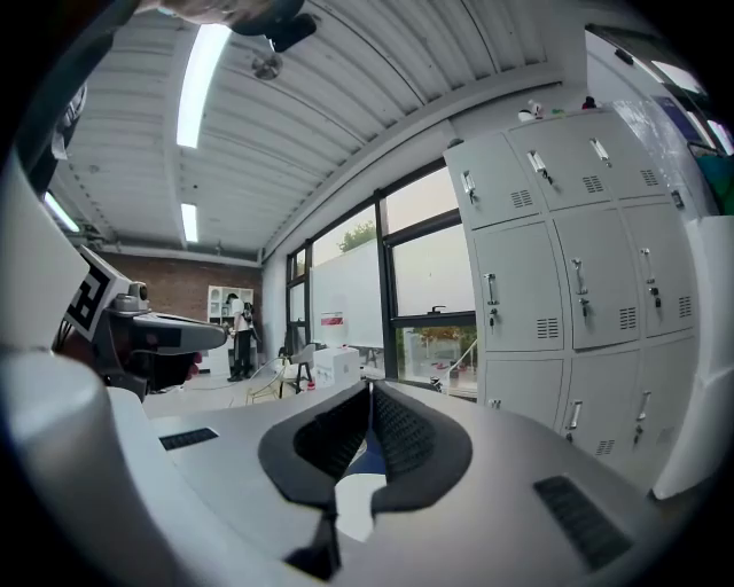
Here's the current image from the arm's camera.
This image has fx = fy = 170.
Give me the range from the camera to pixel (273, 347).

354.7 centimeters

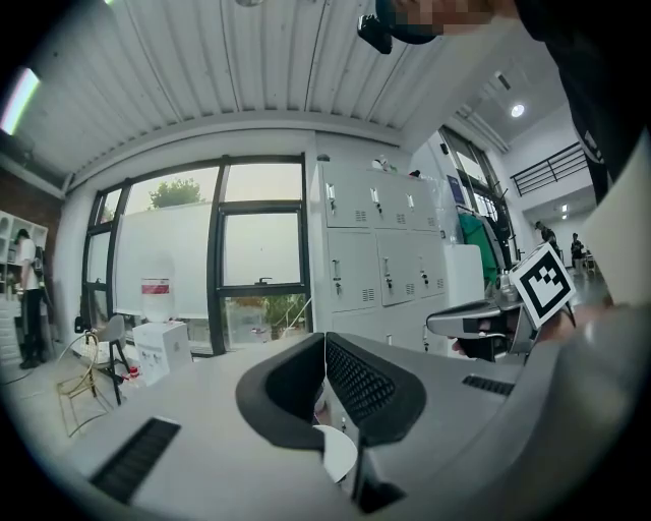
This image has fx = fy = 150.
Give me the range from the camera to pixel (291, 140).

154.8 centimeters

